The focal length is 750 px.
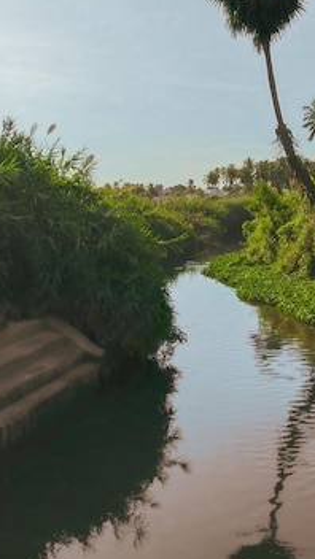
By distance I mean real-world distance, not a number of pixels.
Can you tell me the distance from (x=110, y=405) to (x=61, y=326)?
1834 millimetres

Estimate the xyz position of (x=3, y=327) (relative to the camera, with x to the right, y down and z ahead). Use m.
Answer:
(-2.35, 0.74, 11.75)

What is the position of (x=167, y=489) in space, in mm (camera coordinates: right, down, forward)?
(111, 2179, 7874)

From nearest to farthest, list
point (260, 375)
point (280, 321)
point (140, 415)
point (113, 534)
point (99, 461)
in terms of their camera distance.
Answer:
point (113, 534)
point (99, 461)
point (140, 415)
point (260, 375)
point (280, 321)

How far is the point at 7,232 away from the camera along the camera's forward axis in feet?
40.3

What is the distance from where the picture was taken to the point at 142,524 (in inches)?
274

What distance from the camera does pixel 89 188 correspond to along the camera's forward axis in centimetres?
1495

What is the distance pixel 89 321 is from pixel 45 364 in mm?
2055

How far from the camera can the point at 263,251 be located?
36.2m

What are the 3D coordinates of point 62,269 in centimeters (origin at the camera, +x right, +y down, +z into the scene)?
(-158, -18, 1270)

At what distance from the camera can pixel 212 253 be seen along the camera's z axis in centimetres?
5582

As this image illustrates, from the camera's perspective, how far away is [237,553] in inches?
243

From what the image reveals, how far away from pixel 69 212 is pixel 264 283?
15.2 meters

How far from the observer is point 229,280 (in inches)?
1259

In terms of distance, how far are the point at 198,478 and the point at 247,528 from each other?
4.85 ft

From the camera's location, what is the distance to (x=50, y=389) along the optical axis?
10.5 meters

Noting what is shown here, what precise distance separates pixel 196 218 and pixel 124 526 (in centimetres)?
5806

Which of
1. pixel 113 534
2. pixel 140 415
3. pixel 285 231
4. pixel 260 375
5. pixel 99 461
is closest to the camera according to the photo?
pixel 113 534

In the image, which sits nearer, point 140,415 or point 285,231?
point 140,415

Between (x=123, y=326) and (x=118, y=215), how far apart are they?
249 centimetres

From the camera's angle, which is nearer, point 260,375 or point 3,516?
point 3,516

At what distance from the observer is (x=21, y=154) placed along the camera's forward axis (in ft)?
45.7

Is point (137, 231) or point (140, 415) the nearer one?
point (140, 415)
